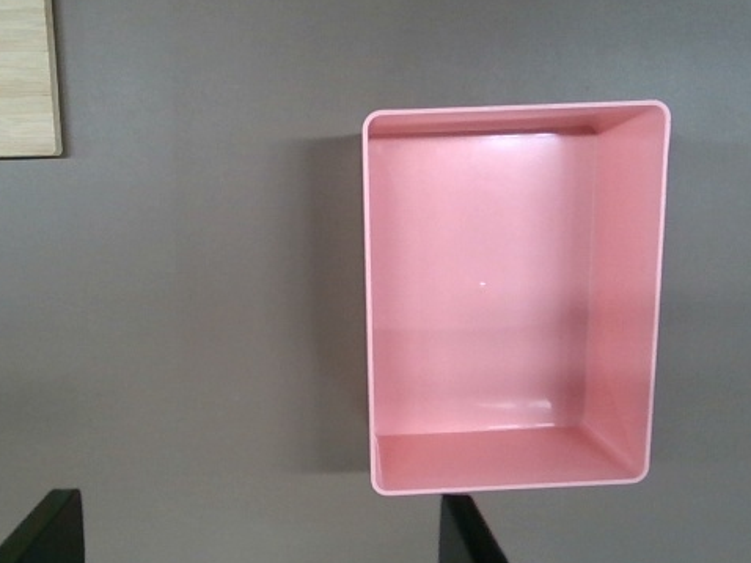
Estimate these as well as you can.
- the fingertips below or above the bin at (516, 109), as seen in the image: below
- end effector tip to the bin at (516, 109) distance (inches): 15.8
